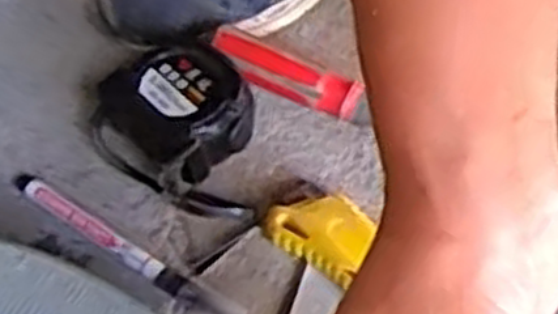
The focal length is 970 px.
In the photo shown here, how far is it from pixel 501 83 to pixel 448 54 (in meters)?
0.02

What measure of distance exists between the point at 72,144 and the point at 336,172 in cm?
14.1

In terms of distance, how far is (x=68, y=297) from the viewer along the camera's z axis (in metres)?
0.38

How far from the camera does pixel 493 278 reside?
11.24 inches

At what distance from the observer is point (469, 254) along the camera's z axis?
284 millimetres

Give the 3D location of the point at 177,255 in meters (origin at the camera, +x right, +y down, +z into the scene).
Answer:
(-0.050, 0.049, 0.491)

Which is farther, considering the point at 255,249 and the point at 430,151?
the point at 255,249

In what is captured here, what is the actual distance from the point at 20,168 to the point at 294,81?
0.495 feet

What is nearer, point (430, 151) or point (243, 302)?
point (430, 151)

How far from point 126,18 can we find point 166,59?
0.182 feet

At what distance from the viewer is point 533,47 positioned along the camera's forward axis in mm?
302

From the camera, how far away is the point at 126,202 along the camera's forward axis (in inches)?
20.04

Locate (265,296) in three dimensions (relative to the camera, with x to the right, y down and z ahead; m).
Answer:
(-0.006, 0.068, 0.475)

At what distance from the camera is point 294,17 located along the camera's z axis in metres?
0.57

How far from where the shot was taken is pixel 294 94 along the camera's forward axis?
0.53 meters

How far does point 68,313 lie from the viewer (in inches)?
14.90

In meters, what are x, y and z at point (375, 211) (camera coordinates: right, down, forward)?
(0.050, 0.028, 0.496)

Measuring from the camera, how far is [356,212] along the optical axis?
18.91 inches

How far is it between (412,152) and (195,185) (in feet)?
0.74
